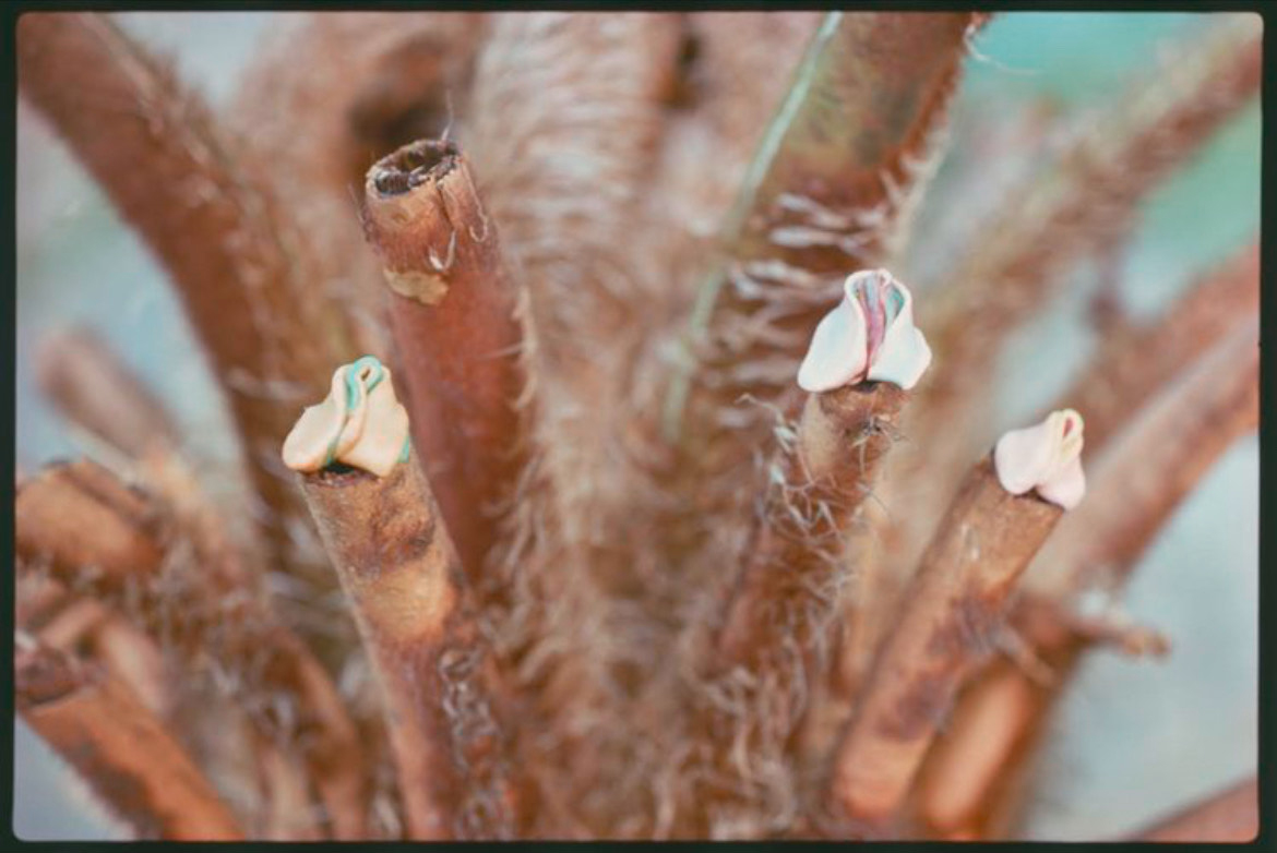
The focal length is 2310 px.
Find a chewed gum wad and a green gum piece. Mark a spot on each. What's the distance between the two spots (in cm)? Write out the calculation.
Chewed gum wad: at (866, 337), depth: about 31.6 cm
Green gum piece: at (355, 394), depth: about 31.2 cm
Gap across the image: about 7.0 cm
Depth gap = 31.6 - 31.2 = 0.4 cm
Straight-line distance = sqrt(gap across the image^2 + depth gap^2) = sqrt(7.0^2 + 0.4^2) = 7.0 cm
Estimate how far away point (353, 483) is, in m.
0.317
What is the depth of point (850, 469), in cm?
33.2
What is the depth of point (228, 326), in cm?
41.0
